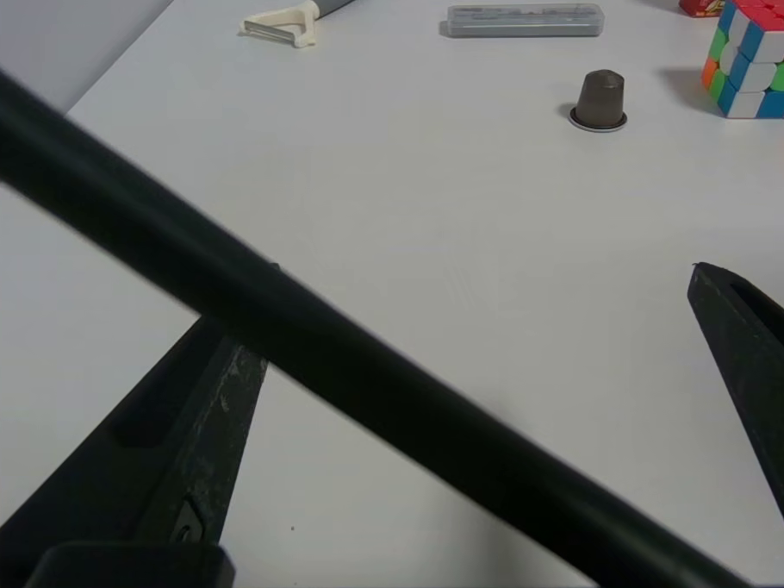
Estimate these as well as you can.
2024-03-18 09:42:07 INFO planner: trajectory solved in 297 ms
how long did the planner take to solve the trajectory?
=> 297 ms
need width of the item at <598, 102>
=> 2.7 centimetres.
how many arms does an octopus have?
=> An octopus has eight arms.
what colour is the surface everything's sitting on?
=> The surface is white.
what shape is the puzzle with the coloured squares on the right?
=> It's a cube.
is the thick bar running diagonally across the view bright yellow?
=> No, it's black.
